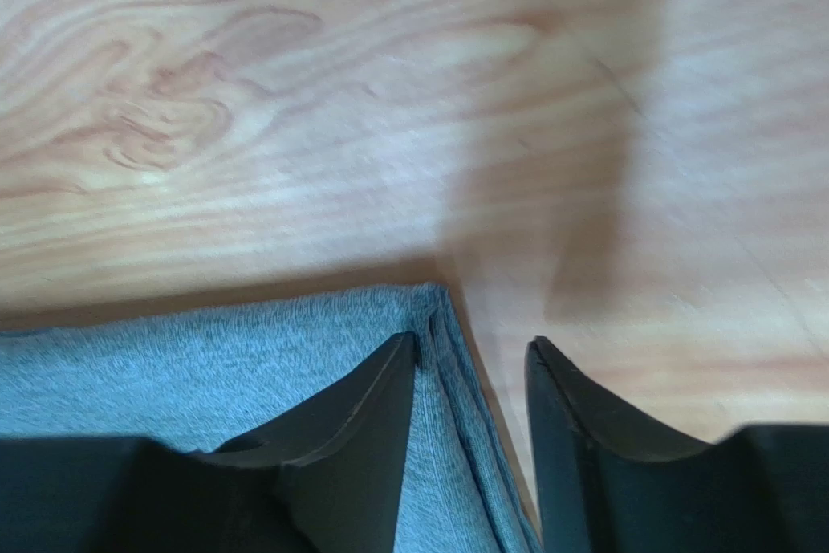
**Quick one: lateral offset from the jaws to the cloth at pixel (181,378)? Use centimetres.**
Left 10.0 cm

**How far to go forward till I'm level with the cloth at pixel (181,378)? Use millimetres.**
Approx. 8 mm

